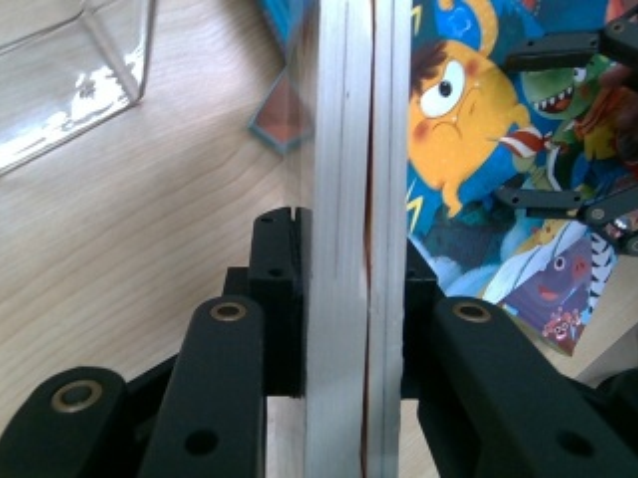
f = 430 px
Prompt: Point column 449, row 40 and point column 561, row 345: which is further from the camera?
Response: point column 561, row 345

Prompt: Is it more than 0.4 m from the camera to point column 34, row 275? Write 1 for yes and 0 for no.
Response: 0

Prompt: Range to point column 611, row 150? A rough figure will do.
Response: about 0.29 m

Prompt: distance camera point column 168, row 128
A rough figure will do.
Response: about 0.21 m

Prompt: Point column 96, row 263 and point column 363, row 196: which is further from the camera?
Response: point column 96, row 263

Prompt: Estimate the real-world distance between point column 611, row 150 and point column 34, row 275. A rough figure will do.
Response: about 0.34 m

